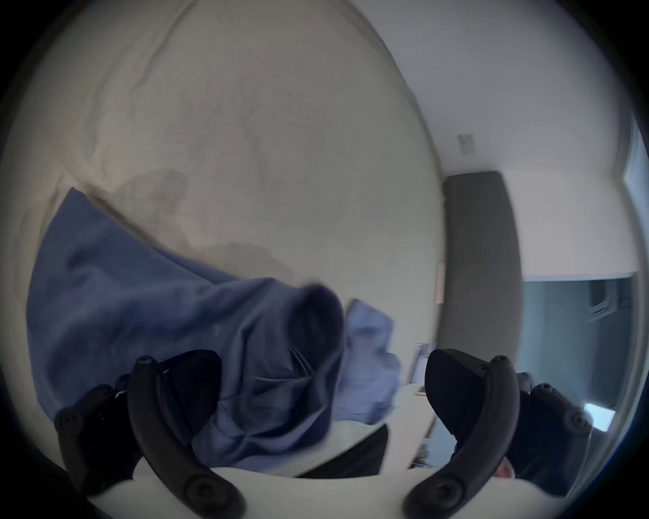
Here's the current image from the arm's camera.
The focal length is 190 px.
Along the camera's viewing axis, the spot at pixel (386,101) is thirty-eight centimetres out.
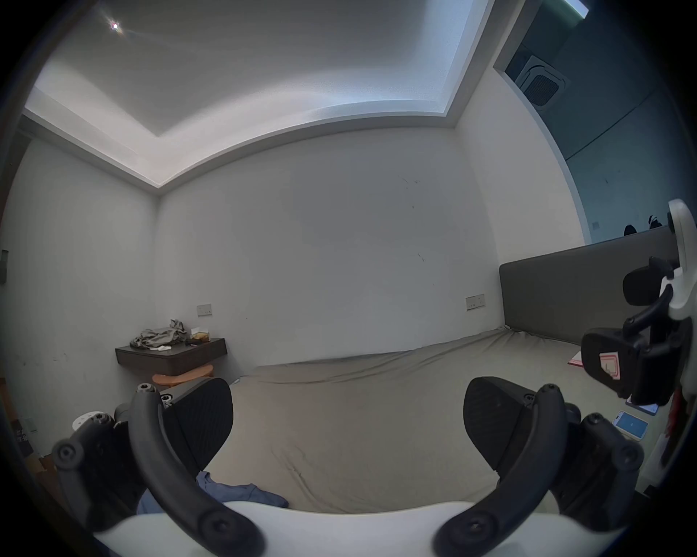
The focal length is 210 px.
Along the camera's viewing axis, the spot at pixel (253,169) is one hundred fifty-four centimetres out.
